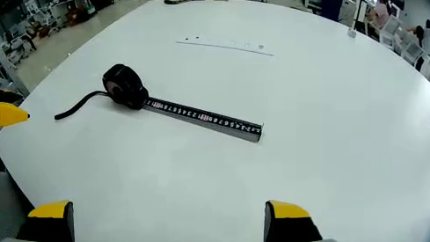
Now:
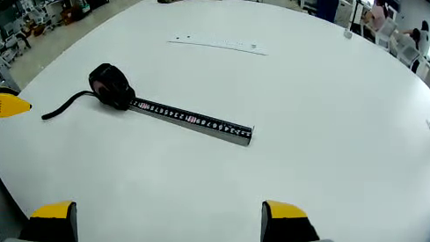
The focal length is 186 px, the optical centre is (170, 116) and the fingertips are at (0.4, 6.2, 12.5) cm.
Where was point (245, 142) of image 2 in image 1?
[255, 138]
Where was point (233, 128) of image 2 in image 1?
[244, 125]
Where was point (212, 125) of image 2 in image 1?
[224, 122]
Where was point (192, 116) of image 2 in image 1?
[204, 114]
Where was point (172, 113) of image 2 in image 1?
[185, 112]
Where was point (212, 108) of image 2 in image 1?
[223, 107]
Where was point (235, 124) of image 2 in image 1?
[245, 121]
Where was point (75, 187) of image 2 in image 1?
[87, 183]
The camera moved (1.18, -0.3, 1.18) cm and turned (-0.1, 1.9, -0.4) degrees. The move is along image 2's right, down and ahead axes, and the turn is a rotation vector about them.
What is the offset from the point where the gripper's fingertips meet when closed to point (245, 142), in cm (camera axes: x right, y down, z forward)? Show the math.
Same point in image 1: (255, 138)
Lens distortion: small
Without the rotation = (255, 138) rotated by (0.1, -1.9, 0.4) degrees = (247, 138)
Parallax in y = 138 - 142 = -4 px, too small to triangulate
Estimated depth: about 27.2 cm
Right of the camera: about 11.7 cm
Down from the camera: about 3.9 cm
From the fingertips = (right, down, depth) - fingertips = (11.7, 3.9, 27.2) - (0.4, 6.2, 12.5) = (11.3, -2.3, 14.7) cm
Is that point where the fingertips would close? no
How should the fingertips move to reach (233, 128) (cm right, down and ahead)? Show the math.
Same point in image 1: (244, 125)
Lens distortion: small
Without the rotation = (244, 125) rotated by (0.1, -1.9, 0.4) degrees = (237, 125)
Parallax in x = 237 - 233 = 4 px, too small to triangulate
Estimated depth: about 28.4 cm
Right of the camera: about 10.0 cm
Down from the camera: about 1.8 cm
From the fingertips = (right, down, depth) - fingertips = (10.0, 1.8, 28.4) - (0.4, 6.2, 12.5) = (9.6, -4.4, 15.9) cm
Is that point where the fingertips would close? no
